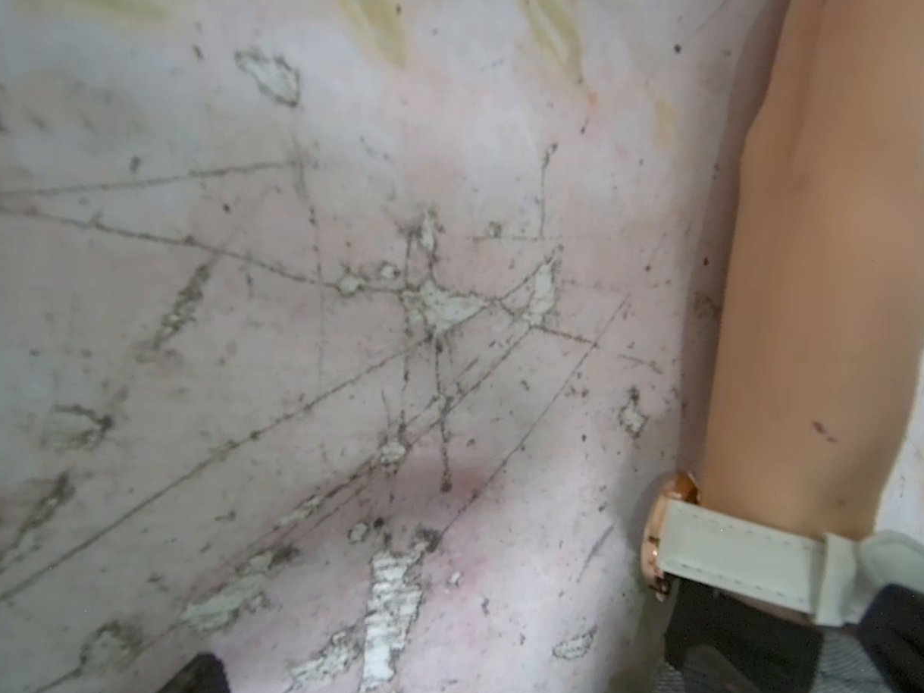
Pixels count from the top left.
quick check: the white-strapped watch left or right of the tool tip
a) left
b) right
b
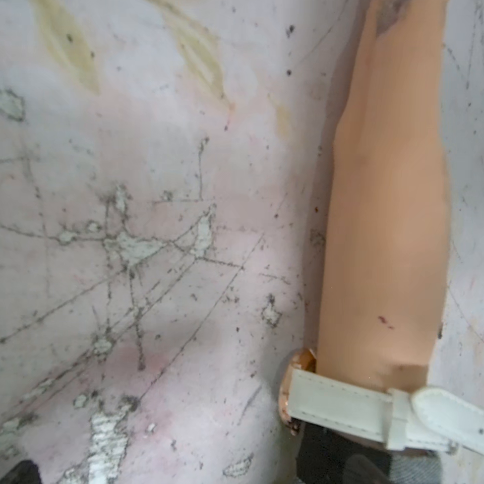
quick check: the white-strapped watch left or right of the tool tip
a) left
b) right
b
